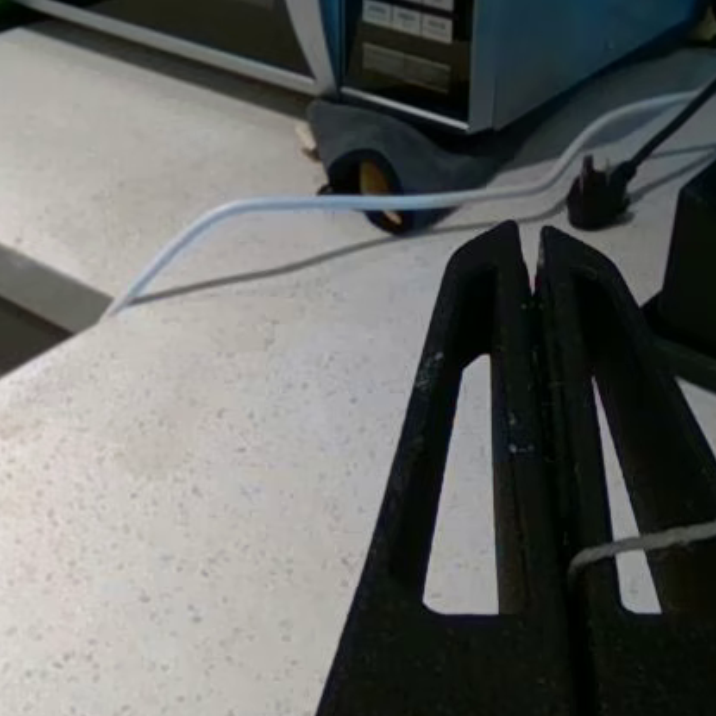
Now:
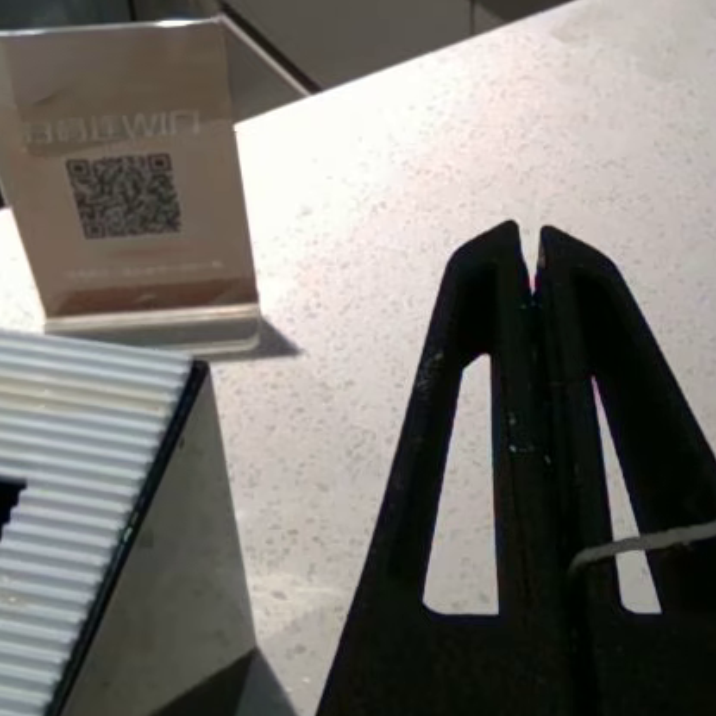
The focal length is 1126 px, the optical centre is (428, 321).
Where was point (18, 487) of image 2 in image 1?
out of view
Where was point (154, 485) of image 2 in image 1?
out of view
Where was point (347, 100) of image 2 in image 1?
out of view
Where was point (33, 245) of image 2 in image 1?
out of view
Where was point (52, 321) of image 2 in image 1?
out of view
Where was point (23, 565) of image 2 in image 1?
out of view
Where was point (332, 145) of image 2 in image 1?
out of view
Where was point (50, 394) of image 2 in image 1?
out of view
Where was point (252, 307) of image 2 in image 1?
out of view
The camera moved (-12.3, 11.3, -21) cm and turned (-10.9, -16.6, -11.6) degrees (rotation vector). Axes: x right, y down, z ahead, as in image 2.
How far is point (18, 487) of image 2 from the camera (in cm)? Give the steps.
Same point in image 1: out of view, so can't triangulate
Depth ≈ 28.5 cm
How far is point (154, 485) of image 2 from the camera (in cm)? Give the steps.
Same point in image 1: out of view, so can't triangulate
Depth ≈ 28.7 cm
